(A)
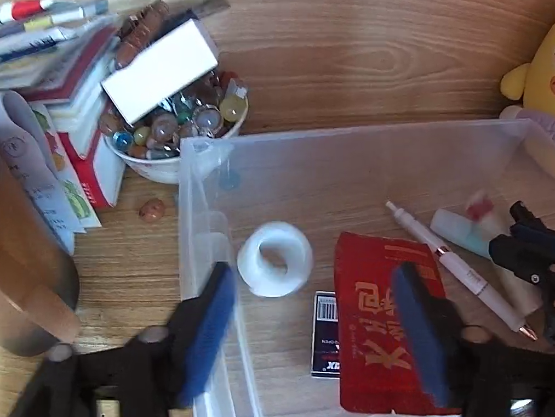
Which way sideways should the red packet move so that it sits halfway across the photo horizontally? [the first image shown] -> left
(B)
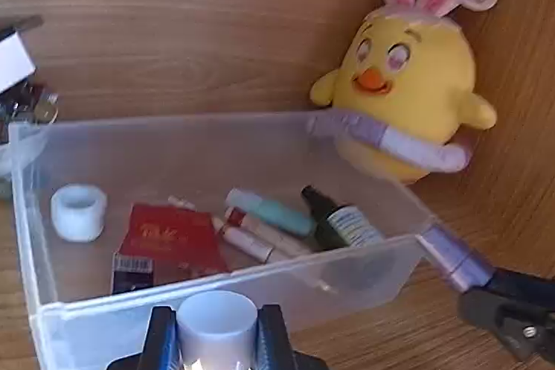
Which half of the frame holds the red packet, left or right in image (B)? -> left
